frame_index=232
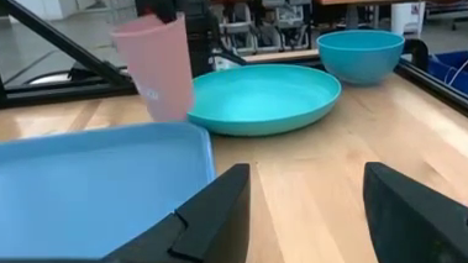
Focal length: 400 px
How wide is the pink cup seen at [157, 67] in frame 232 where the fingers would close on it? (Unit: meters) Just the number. 0.070
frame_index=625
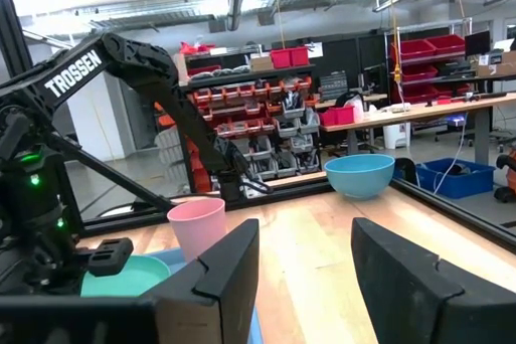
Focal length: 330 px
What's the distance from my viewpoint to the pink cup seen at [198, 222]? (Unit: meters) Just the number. 0.451
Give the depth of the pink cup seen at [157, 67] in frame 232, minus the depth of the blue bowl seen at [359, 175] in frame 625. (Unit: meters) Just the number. -0.223
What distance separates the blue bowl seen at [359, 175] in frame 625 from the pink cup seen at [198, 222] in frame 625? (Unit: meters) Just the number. 0.353
